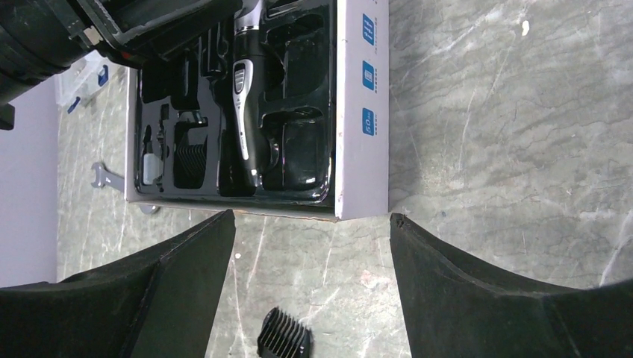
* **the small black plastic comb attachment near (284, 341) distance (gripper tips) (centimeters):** 17.3
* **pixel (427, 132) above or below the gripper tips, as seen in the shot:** above
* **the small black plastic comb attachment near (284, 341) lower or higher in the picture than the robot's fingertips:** lower
